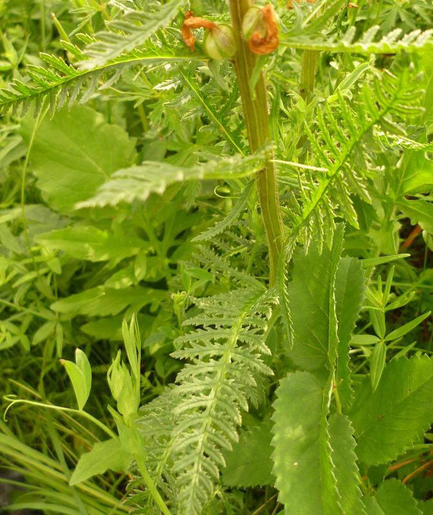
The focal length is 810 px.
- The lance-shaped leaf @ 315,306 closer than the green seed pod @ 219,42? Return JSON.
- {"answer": false}
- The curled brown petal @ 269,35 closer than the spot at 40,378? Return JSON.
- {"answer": true}
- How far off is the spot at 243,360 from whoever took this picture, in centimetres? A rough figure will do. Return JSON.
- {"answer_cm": 26}
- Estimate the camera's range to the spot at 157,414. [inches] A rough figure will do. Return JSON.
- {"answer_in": 11}
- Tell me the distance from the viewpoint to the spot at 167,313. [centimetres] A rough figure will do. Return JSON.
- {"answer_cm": 40}
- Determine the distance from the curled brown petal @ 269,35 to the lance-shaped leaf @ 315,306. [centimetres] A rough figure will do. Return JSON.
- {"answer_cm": 11}
